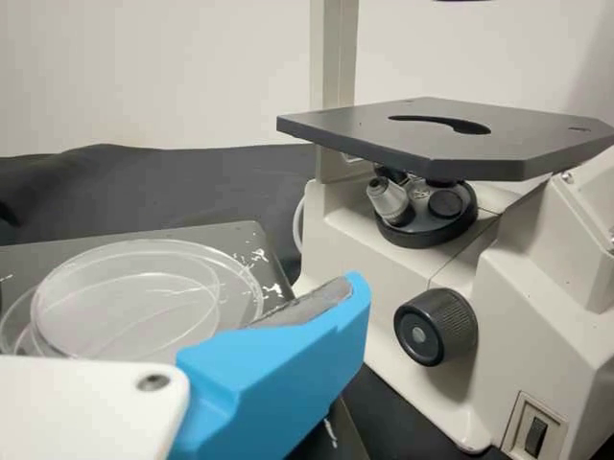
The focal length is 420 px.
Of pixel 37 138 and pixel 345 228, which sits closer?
pixel 345 228

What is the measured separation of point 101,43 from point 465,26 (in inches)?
30.52

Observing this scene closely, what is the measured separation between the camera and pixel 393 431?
0.936 feet

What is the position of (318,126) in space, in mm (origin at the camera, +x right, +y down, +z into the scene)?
(8, -73, 297)

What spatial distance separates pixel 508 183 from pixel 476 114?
60 mm

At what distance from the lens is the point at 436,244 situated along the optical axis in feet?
0.99

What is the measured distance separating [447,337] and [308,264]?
0.619 ft

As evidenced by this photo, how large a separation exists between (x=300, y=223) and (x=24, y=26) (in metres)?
0.86

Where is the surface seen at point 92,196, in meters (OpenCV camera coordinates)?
(-0.359, -0.054, 0.704)

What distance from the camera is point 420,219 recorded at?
0.30 meters

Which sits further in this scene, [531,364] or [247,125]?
[247,125]

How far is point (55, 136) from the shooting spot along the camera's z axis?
1.02 m

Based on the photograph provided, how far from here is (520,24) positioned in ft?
2.46

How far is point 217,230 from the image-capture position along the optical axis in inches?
11.39

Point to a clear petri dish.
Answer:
[145, 297]

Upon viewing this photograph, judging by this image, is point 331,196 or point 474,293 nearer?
point 474,293

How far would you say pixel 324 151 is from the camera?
0.36 meters

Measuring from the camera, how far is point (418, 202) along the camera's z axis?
31.2 cm
